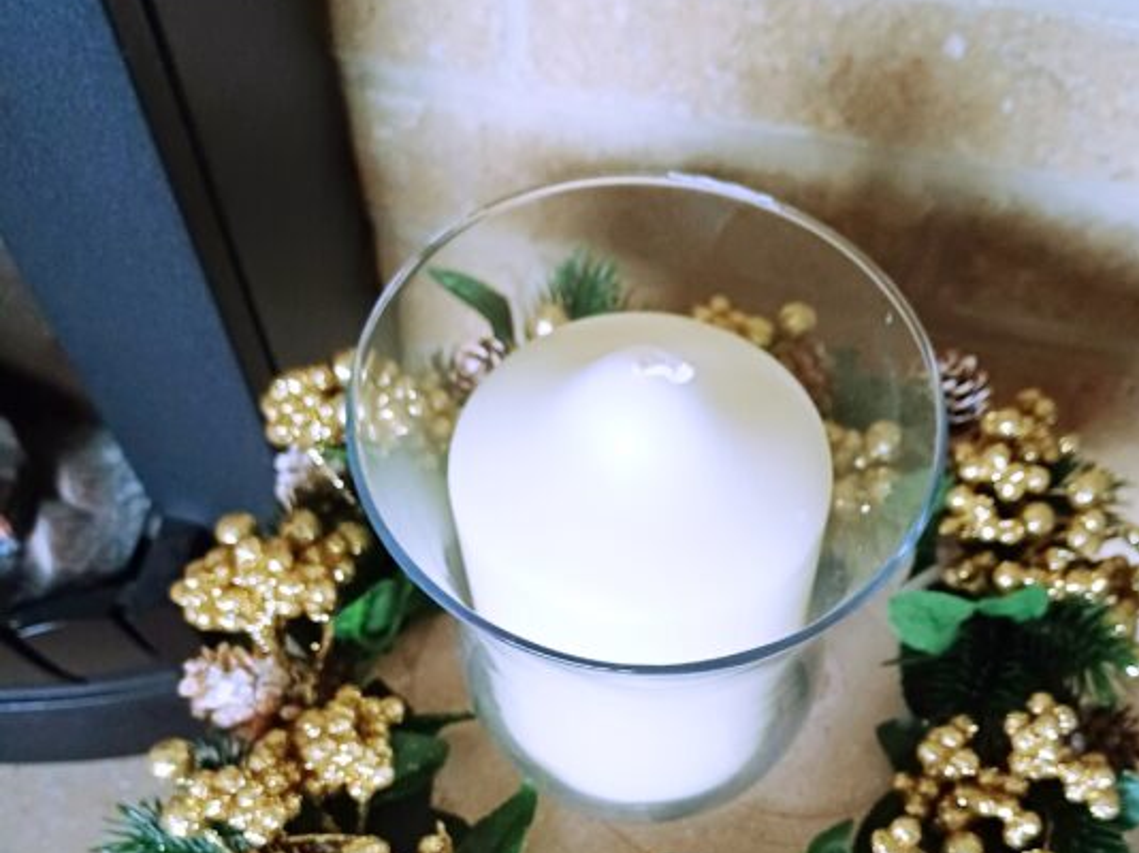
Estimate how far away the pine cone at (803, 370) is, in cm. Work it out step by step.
Endpoints: (771, 343), (829, 413)
Real size ≈ 3.3 cm
Size in the image = sqrt((829 - 771)^2 + (413 - 343)^2) = 91 px
Focal length ≈ 1370 px
Distance from the camera = focal length * real size / size in the image = 1370 * 3.3 / 91 = 49.7 cm
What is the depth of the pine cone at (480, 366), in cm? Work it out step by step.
Endpoints: (504, 342), (454, 393)
Real size ≈ 2.7 cm
Size in the image = sqrt((504 - 454)^2 + (393 - 342)^2) = 71 px
Distance from the camera = focal length * real size / size in the image = 1370 * 2.7 / 71 = 52.1 cm
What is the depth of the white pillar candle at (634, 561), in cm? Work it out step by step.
Endpoints: (638, 312), (638, 807)
Real size ≈ 13.8 cm
Size in the image = 807 - 312 = 495 px
Distance from the camera = focal length * real size / size in the image = 1370 * 13.8 / 495 = 38.2 cm
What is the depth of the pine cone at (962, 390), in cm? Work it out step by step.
Endpoints: (952, 350), (964, 429)
Real size ≈ 2.9 cm
Size in the image = sqrt((964 - 952)^2 + (429 - 350)^2) = 80 px
Distance from the camera = focal length * real size / size in the image = 1370 * 2.9 / 80 = 49.7 cm
